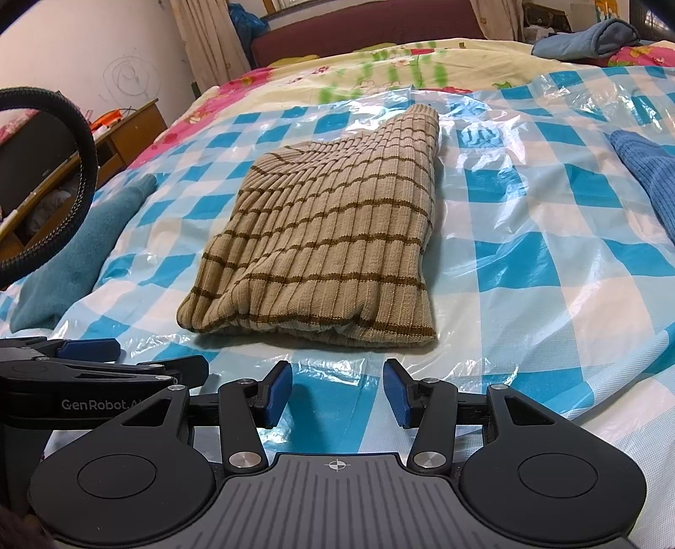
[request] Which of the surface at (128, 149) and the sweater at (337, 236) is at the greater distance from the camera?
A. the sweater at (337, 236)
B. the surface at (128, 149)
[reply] B
